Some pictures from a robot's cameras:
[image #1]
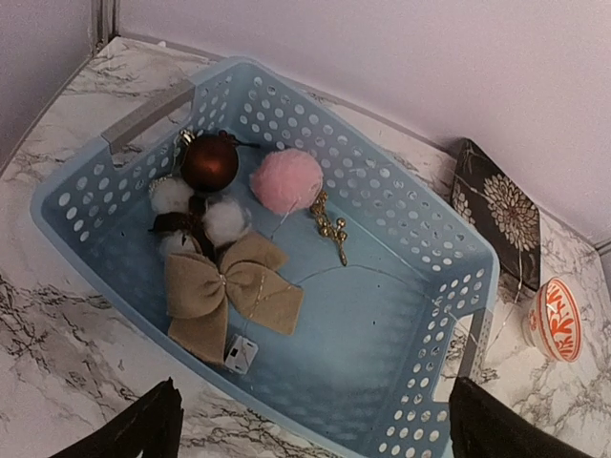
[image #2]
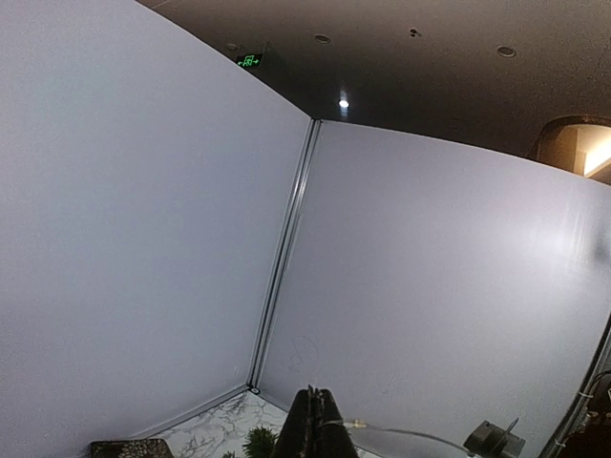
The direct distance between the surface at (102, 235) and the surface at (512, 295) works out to 38 in.
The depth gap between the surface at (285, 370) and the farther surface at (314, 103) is 95 in.
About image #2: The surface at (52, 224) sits 16 in from the camera.
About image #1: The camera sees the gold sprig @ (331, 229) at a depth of 12 in.
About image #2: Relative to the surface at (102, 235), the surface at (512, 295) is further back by 9 in.
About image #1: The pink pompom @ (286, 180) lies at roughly 10 in from the camera.
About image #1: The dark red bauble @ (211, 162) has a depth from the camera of 9 in.
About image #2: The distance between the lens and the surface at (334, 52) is 93 in.
